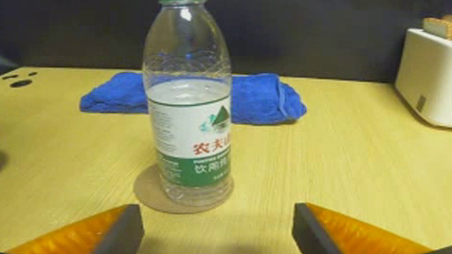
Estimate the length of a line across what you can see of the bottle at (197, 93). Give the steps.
True span ~ 5.8 cm
Edge pixels: (148, 98), (230, 91)
Span in pixels = sqrt((230 - 148)**2 + (98 - 91)**2) = 82 px
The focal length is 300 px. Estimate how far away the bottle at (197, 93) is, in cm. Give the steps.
Depth = focal length * true span / span in pixels = 300 * 5.8 / 82 = 21.2 cm
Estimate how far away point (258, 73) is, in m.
0.611
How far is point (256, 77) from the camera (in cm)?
55.9
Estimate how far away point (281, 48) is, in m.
0.569
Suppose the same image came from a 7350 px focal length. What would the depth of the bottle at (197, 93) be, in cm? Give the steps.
Depth = focal length * true span / span in pixels = 7350 * 5.8 / 82 = 519.9 cm
